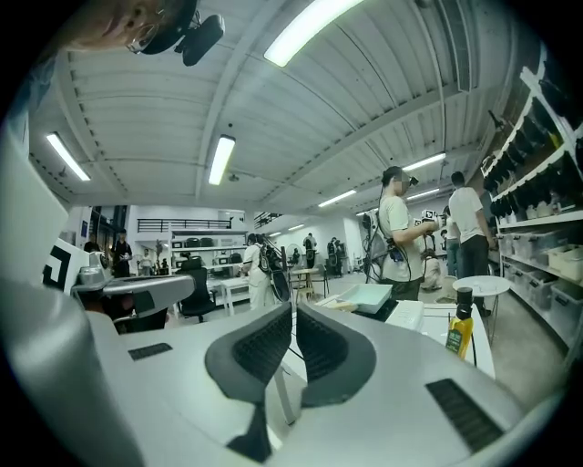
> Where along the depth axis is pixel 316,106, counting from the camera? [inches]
Roughly 60.5 inches.
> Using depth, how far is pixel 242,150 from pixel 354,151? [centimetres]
About 232.2 centimetres.
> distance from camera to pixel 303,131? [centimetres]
It's roughly 202.0 centimetres from the lens.
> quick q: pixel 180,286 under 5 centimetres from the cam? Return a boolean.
false
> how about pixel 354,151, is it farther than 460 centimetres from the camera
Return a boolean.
false
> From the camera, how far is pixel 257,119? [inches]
Looks like 65.5 inches.
